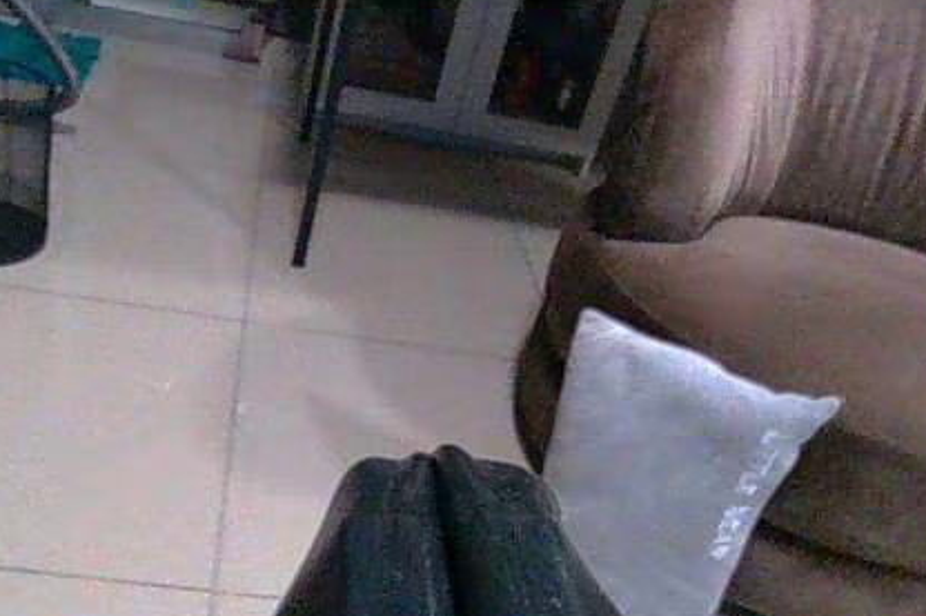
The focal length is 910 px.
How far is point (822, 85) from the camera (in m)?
1.182
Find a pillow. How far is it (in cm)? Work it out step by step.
Position in the image: (671, 490)
Edges: (553, 435), (746, 538)
Apparent span = √((746 − 553)² + (538 − 435)²) = 219 px
Real span ≈ 21.4 cm
Depth = focal length × real span / apparent span = 910 × 21.4 / 219 = 88.9 cm
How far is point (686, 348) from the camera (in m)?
0.977
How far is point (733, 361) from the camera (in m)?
0.946
